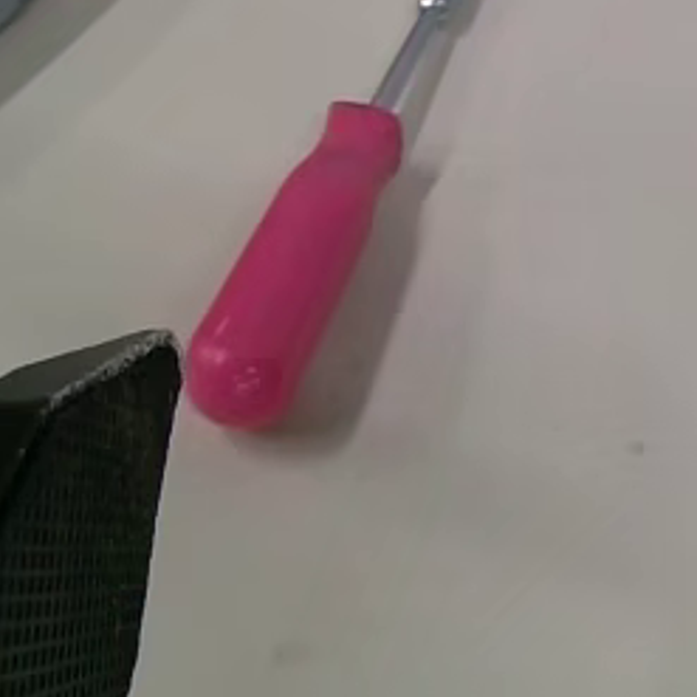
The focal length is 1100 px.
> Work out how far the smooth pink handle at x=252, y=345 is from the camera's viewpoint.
19.6 cm.
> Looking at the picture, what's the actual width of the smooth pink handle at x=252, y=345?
2.0 cm.
